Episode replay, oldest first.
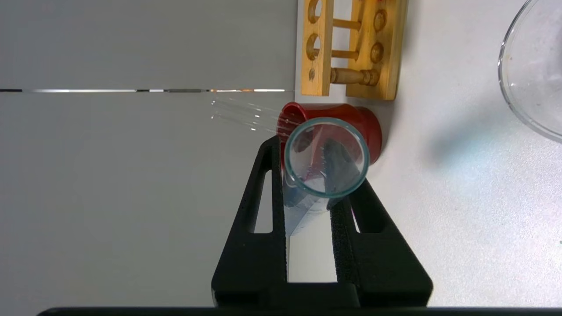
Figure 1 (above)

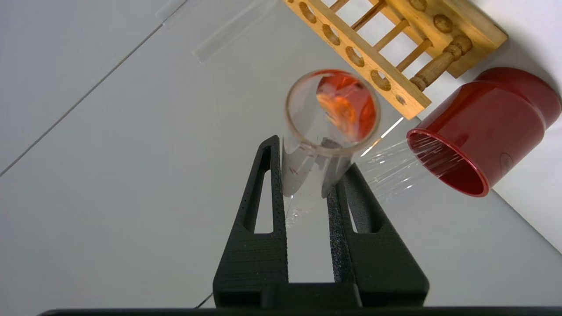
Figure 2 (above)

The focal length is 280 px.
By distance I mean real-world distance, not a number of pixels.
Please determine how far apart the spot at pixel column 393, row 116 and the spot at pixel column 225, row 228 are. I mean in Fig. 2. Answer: 31.7 centimetres
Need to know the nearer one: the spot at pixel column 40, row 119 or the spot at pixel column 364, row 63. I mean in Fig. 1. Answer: the spot at pixel column 364, row 63
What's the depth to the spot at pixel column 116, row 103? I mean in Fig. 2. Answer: 48.3 centimetres
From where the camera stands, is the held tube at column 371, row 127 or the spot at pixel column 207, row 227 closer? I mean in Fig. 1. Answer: the held tube at column 371, row 127
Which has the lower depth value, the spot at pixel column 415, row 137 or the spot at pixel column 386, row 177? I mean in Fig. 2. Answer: the spot at pixel column 415, row 137
